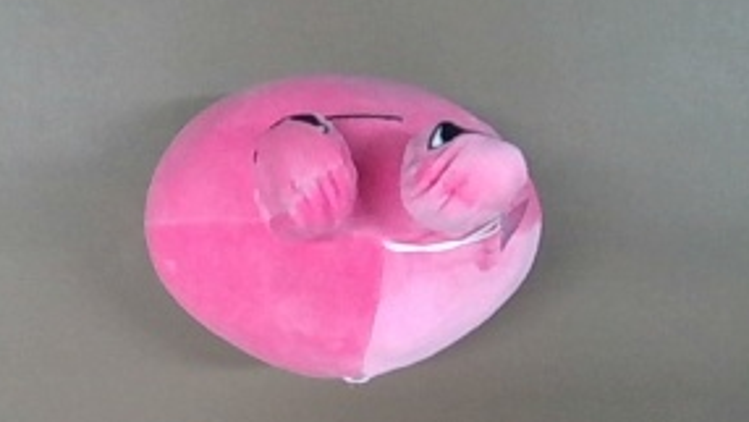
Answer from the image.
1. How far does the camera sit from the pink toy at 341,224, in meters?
0.396 meters.
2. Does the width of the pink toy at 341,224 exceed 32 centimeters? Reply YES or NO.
NO.
